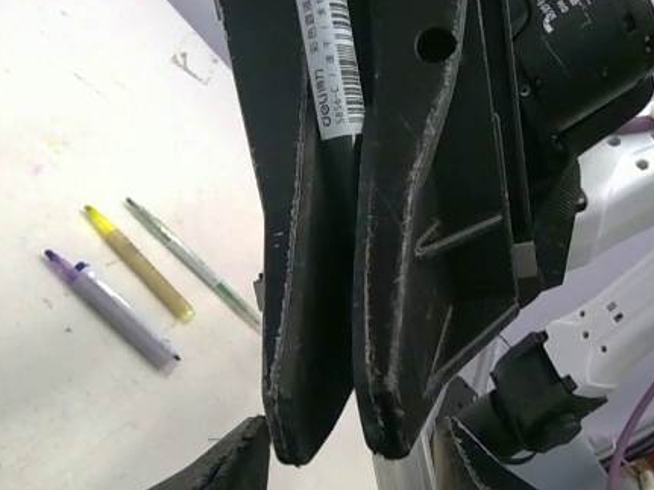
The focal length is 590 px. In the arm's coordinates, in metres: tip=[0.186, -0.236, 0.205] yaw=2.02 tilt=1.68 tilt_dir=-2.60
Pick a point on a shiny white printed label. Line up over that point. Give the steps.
Shiny white printed label: at (320, 64)
Going straight down, the gripper lands at: (354, 424)
Offset right in the image ≈ -0.057 m
Offset up in the image ≈ 0.022 m
Image right, in the arm's axes = (cos(yaw), sin(yaw)) = (cos(2.02), sin(2.02)) = (-0.434, 0.901)
Image up, in the arm's axes = (-sin(yaw), cos(yaw)) = (-0.901, -0.434)
Move = offset right × image right + offset up × image up = -0.057 × (-0.434, 0.901) + 0.022 × (-0.901, -0.434) = (0.005, -0.061) m
Goal = tip + move = (0.186, -0.236) + (0.005, -0.061) = (0.191, -0.297) m
Distance to move = √(0.005² + (-0.061)²) = 0.061 m
Lined up already (within 0.02 m)? 0.061 ≥ 0.02, so no
